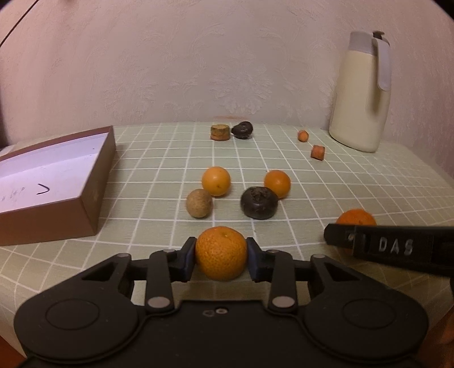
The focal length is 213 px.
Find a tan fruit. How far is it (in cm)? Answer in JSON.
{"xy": [199, 203], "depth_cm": 19.6}
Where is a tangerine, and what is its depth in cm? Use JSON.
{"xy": [221, 253], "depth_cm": 12.5}
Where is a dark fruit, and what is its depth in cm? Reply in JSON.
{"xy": [258, 202], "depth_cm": 20.1}
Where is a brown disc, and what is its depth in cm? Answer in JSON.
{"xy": [220, 132], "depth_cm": 36.1}
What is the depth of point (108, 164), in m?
0.265
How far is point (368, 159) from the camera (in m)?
0.356
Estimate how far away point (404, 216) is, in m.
0.212
